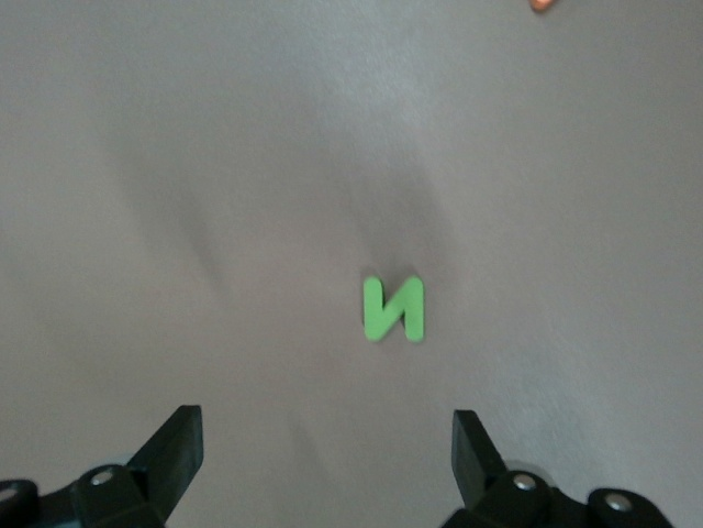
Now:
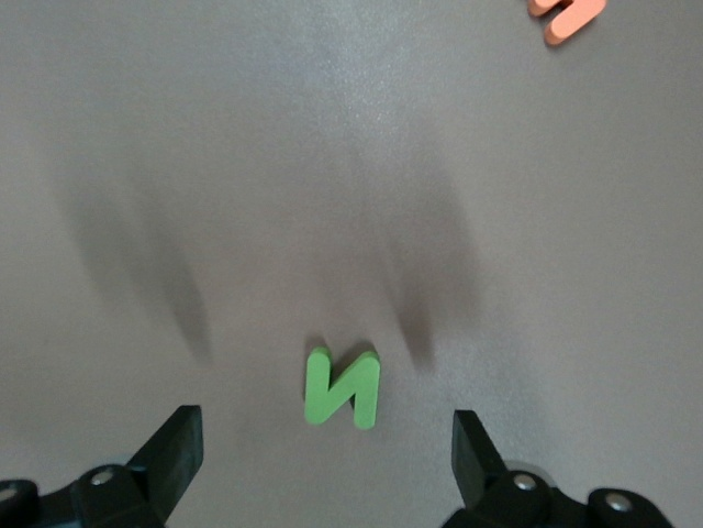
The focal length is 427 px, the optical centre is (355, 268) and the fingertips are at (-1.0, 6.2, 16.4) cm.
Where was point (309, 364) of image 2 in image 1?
[365, 290]
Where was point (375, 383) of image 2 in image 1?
[420, 301]
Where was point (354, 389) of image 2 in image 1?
[403, 308]
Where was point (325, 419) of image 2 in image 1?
[382, 334]
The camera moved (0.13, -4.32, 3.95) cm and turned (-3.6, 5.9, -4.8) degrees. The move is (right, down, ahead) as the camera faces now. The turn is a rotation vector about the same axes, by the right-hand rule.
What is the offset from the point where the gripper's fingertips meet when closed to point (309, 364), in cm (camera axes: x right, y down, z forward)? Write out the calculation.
Same point in image 1: (365, 290)
Lens distortion: small
With the camera's turn undone = (365, 290) rotated by (3.6, -5.9, 4.8) degrees = (320, 262)
Shift in y = 262 - 364 = -102 px
Pixels from centre = 262 - 268 = -6 px
Depth = (focal length × move down - pixels from centre × move ahead) / shift = (427 × (-4.32) - (-6) × 3.95) / (-102) = (-1844.64 - (-23.7)) / (-102) = -1820.94 / (-102) = 17.9 cm
Right of the camera = (x - centre x) × depth / focal length = (309 - 355) × 17.9 / 427 = -1.9 cm
Down from the camera = (y - centre y) × depth / focal length = (364 - 268) × 17.9 / 427 = 4.0 cm
From the fingertips = (right, down, depth) - fingertips = (-1.9, 4.0, 17.9) - (-1.0, 6.2, 16.4) = (-0.9, -2.2, 1.5) cm
If I closed now, would that point be between the fingertips? no
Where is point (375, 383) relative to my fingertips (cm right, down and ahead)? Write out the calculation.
Same point in image 1: (420, 301)
Lens distortion: small
With the camera's turn undone = (420, 301) rotated by (3.6, -5.9, 4.8) degrees = (374, 277)
Shift in y = 277 - 383 = -106 px
Pixels from centre = 277 - 268 = 9 px
Depth = (focal length × move down - pixels from centre × move ahead) / shift = (427 × (-4.32) - 9 × 3.95) / (-106) = (-1844.64 - 35.55) / (-106) = -1880.19 / (-106) = 17.7 cm
Right of the camera = (x - centre x) × depth / focal length = (375 - 355) × 17.7 / 427 = 0.8 cm
Down from the camera = (y - centre y) × depth / focal length = (383 - 268) × 17.7 / 427 = 4.8 cm
From the fingertips = (right, down, depth) - fingertips = (0.8, 4.8, 17.7) - (-1.0, 6.2, 16.4) = (1.8, -1.4, 1.3) cm
If I closed now, would that point be between the fingertips? maybe
